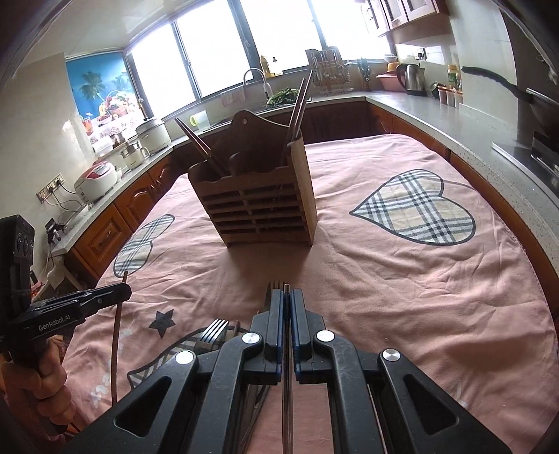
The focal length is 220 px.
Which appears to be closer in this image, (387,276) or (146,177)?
(387,276)

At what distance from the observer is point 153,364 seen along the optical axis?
0.20 meters

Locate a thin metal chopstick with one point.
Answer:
[287,377]

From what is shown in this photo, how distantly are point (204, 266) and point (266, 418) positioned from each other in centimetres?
23.6

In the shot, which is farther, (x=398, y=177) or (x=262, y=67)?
(x=262, y=67)

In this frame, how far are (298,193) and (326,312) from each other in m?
0.13

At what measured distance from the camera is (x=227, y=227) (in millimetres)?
310

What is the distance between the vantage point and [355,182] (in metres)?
0.38

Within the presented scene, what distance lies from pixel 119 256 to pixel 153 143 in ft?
4.76

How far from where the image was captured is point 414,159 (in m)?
0.39

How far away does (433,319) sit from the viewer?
15.8 centimetres

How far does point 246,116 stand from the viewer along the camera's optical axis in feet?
0.83

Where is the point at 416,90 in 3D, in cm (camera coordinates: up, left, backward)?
(95.1, -84.5, -92.2)

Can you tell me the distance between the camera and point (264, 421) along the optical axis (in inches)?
5.53

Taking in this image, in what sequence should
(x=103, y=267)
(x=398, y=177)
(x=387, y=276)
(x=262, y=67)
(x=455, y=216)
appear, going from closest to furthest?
(x=387, y=276) < (x=455, y=216) < (x=398, y=177) < (x=103, y=267) < (x=262, y=67)

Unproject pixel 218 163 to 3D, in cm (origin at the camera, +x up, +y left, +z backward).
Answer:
(11.2, 9.6, -29.3)

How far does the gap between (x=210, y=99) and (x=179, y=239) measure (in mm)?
1860

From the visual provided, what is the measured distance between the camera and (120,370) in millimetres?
193
